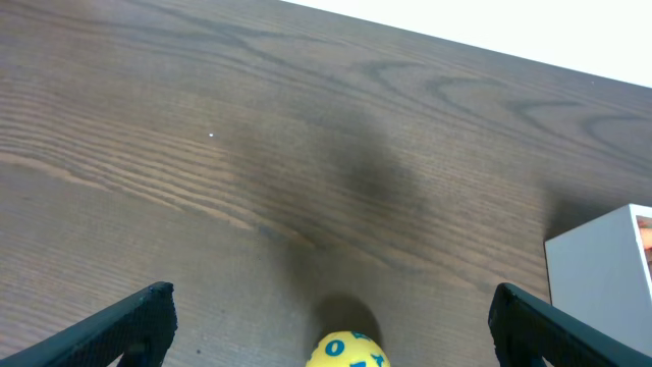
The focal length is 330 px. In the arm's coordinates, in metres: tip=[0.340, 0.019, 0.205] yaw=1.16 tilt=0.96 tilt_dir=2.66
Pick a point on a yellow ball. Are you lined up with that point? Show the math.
Yellow ball: at (347, 350)
Going straight down, the gripper lands at: (304, 343)
Offset right in the image ≈ 0.030 m
Offset up in the image ≈ -0.007 m
Image right, in the arm's axes = (cos(yaw), sin(yaw)) = (cos(1.16), sin(1.16)) = (0.399, 0.917)
Image up, in the arm's axes = (-sin(yaw), cos(yaw)) = (-0.917, 0.399)
Move = offset right × image right + offset up × image up = 0.030 × (0.399, 0.917) + (-0.007) × (-0.917, 0.399) = (0.018, 0.025) m
Goal = tip + move = (0.340, 0.019) + (0.018, 0.025) = (0.358, 0.044) m
Length of the move = √(0.018² + 0.025²) = 0.031 m
Lined up (within 0.02 m)? 0.031 ≥ 0.02, so no
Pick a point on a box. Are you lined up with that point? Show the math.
Box: at (598, 256)
Going straight down, the gripper lands at: (304, 343)
Offset right in the image ≈ 0.244 m
Offset up in the image ≈ 0.065 m
Image right, in the arm's axes = (cos(yaw), sin(yaw)) = (cos(1.16), sin(1.16)) = (0.399, 0.917)
Image up, in the arm's axes = (-sin(yaw), cos(yaw)) = (-0.917, 0.399)
Move = offset right × image right + offset up × image up = 0.244 × (0.399, 0.917) + 0.065 × (-0.917, 0.399) = (0.038, 0.250) m
Goal = tip + move = (0.340, 0.019) + (0.038, 0.250) = (0.378, 0.269) m
Length of the move = √(0.038² + 0.250²) = 0.253 m
Lined up (within 0.02 m)? 0.253 ≥ 0.02, so no
